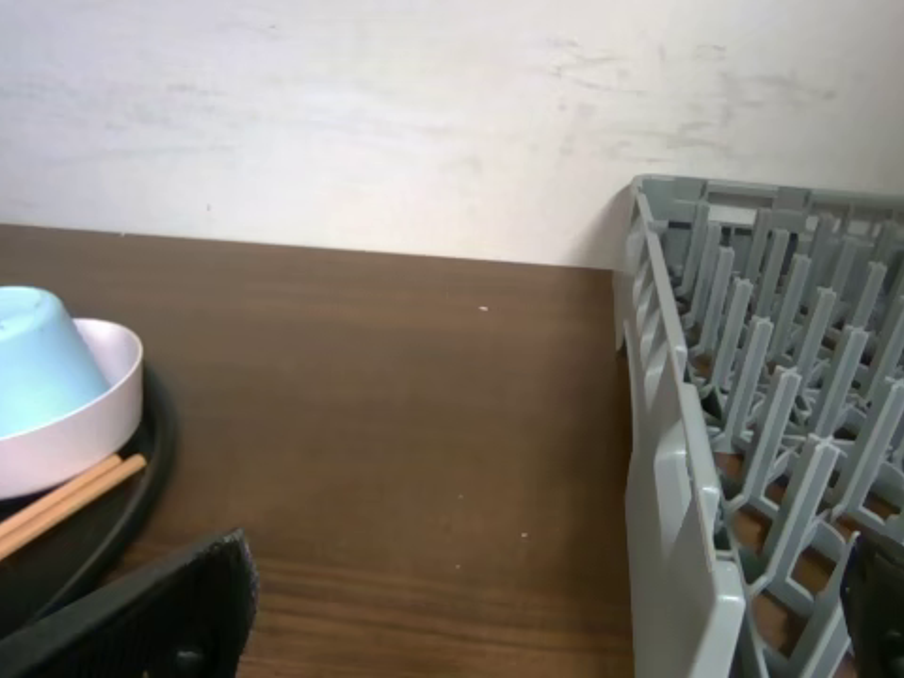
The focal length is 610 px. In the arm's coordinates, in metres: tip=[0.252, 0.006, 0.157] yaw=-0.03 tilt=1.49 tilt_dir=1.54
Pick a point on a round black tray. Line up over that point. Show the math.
Round black tray: at (59, 565)
Where the gripper would land: below the image
Gap right in the image ≈ -0.216 m
Gap up in the image ≈ 0.127 m
Image right, in the arm's axes = (cos(yaw), sin(yaw)) = (cos(-0.03), sin(-0.03)) = (1.000, -0.030)
Image up, in the arm's axes = (-sin(yaw), cos(yaw)) = (0.030, 1.000)
Move = gap right · image right + gap up · image up = -0.216 · (1.000, -0.030) + 0.127 · (0.030, 1.000) = (-0.212, 0.133) m
Target = tip + move = (0.252, 0.006) + (-0.212, 0.133) = (0.040, 0.139) m
Distance to move = √((-0.212)² + 0.133²) = 0.250 m
Already lined up (within 0.02 m)? 0.250 ≥ 0.02, so no
